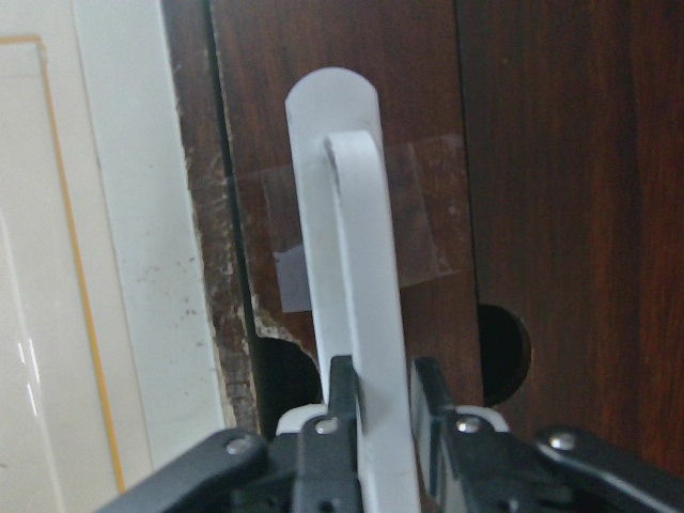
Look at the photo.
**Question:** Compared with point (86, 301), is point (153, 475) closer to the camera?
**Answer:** Yes

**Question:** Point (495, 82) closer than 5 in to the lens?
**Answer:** No

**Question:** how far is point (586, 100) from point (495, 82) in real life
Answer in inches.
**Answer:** 1.3 in

